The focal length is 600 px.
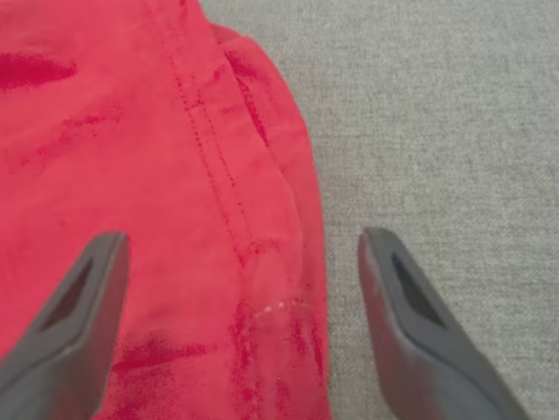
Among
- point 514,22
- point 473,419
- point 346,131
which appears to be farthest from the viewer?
point 514,22

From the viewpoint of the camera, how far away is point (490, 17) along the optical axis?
0.231m

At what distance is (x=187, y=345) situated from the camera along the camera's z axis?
0.128 metres

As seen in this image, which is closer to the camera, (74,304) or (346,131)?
(74,304)

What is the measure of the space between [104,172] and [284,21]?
0.370ft

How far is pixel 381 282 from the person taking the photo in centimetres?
9.7

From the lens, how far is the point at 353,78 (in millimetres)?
211

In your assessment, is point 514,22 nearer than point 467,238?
No

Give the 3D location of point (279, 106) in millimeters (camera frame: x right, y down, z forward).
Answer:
(0, -31, 182)

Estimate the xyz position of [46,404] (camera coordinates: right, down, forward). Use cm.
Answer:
(-3.0, 2.5, 7.4)

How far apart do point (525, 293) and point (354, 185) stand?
0.055 metres

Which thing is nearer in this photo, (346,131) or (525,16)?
(346,131)

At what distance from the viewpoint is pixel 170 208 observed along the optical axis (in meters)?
0.156

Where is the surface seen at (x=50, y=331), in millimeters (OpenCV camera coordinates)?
(-33, 18, 84)

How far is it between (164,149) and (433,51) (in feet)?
0.354

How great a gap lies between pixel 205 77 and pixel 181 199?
1.84 inches

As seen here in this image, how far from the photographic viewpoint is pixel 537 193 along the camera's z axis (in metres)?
0.166

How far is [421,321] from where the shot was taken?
0.088m

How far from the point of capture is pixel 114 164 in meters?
0.169

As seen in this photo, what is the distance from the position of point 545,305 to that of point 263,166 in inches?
3.07

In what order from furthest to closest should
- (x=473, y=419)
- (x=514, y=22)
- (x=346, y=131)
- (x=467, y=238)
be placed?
1. (x=514, y=22)
2. (x=346, y=131)
3. (x=467, y=238)
4. (x=473, y=419)

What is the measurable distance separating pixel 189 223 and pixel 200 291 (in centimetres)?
2.2

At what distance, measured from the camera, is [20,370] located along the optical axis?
0.077 metres
